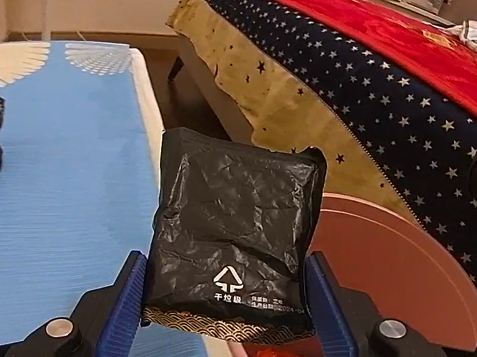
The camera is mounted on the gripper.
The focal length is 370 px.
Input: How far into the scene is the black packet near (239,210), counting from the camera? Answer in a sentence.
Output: Looking through the camera, the black packet near (239,210) is about 12.8 cm away.
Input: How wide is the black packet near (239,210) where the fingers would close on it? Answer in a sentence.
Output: The real-world width of the black packet near (239,210) is close to 5.4 cm.
